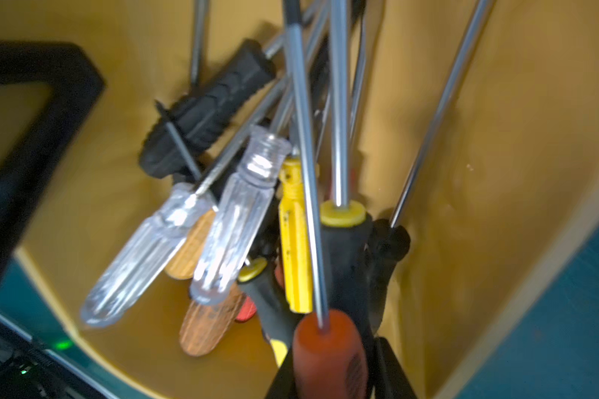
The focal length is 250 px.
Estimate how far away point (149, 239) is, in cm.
10.2
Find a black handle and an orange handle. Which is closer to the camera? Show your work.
Black handle: pixel (204, 110), depth ≈ 9.8 cm
Orange handle: pixel (329, 357), depth ≈ 6.2 cm
Comparison: 6.2 < 9.8
Answer: orange handle
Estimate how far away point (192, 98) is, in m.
0.098
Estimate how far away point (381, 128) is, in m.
0.109
